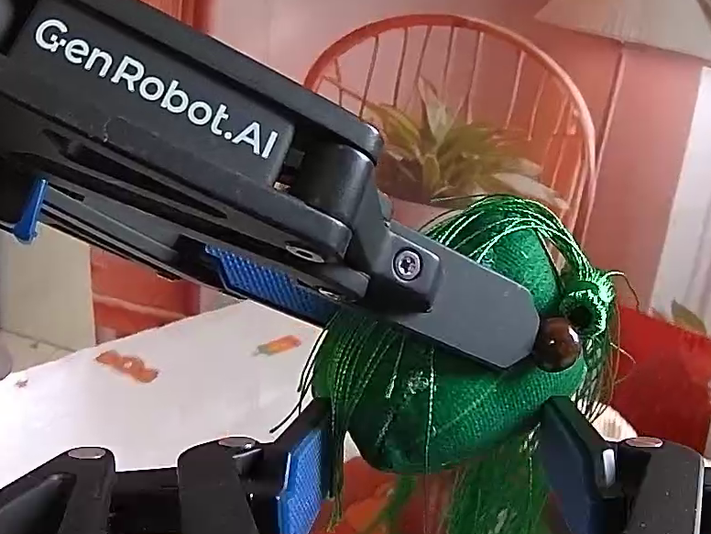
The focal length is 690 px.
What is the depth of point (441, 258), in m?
0.12
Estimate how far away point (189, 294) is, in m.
0.99
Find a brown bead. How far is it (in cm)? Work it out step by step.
Pixel: (558, 343)
Endpoints: (556, 316), (556, 372)
Apparent size = 372 - 316 = 56 px
Real size ≈ 1.1 cm
Depth = focal length * real size / apparent size = 690 * 1.1 / 56 = 13.6 cm
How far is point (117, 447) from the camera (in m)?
0.44
